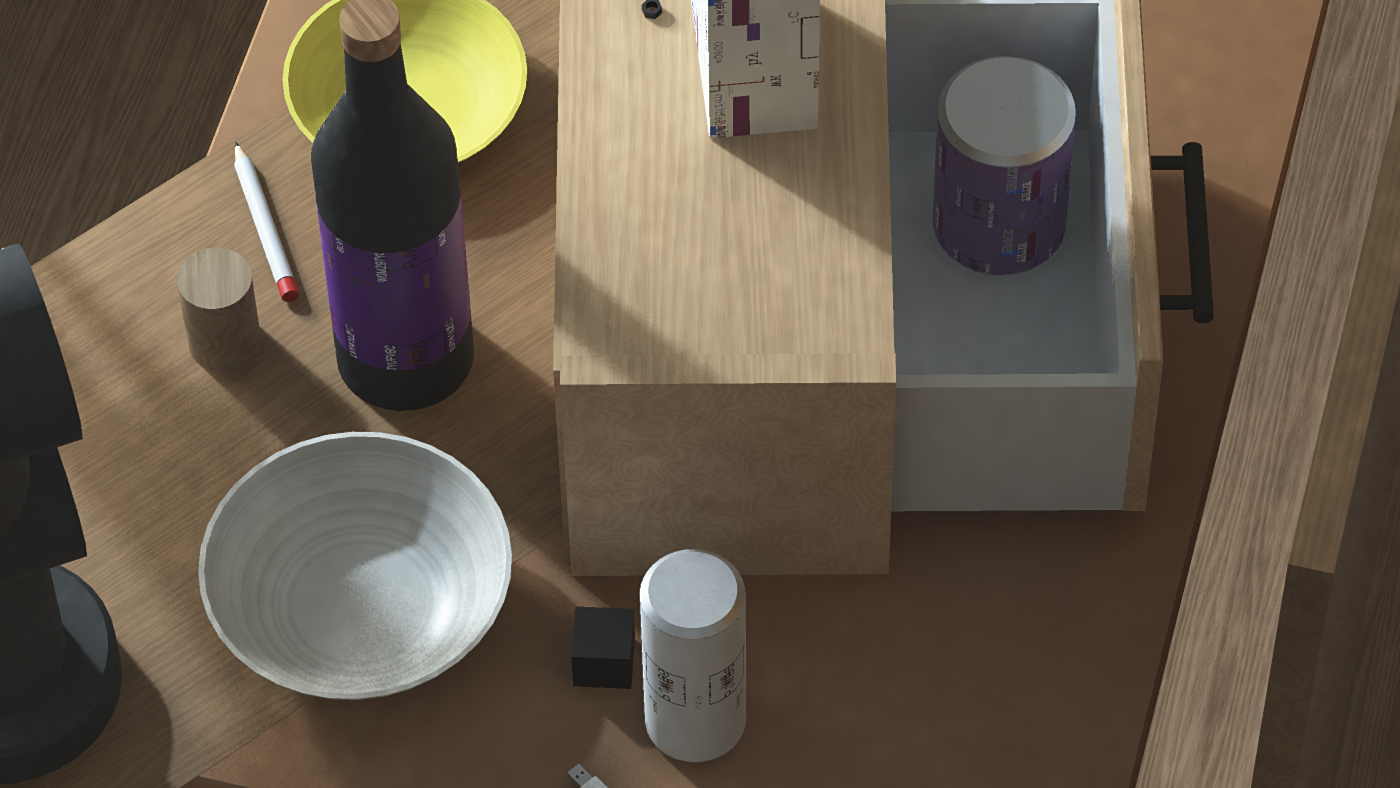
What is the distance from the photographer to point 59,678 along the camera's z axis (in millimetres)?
2612

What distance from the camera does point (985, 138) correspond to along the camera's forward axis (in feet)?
8.79

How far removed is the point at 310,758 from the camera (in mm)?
2625

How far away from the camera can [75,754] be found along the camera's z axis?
261.8 centimetres

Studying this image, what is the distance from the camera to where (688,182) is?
2599 millimetres

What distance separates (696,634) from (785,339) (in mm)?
158

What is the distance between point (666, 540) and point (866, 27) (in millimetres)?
291

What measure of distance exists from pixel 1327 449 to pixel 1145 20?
29.05 inches

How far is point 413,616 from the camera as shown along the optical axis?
2667 mm

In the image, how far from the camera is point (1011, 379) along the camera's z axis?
258.7cm

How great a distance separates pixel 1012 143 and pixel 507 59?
0.33 metres

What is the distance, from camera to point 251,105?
9.385ft

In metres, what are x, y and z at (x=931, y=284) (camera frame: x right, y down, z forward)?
(0.127, -0.060, 2.762)

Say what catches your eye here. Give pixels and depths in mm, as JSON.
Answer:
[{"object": "block", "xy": [603, 647], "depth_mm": 2624}, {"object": "can", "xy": [694, 655], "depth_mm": 2525}]

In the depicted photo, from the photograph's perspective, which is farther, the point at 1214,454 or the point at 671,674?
the point at 1214,454

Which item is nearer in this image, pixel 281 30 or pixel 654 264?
pixel 654 264

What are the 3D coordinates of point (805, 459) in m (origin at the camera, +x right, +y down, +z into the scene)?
(0.054, 0.034, 2.589)
